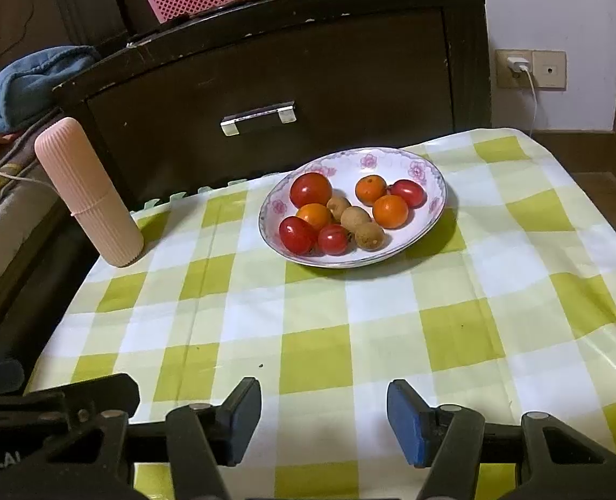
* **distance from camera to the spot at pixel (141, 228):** 512 millimeters
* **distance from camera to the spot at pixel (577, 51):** 672 millimeters
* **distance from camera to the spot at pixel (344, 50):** 406 millimeters
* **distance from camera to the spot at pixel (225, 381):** 303 millimeters
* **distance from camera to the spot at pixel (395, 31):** 385 millimeters
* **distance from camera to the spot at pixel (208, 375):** 312 millimeters
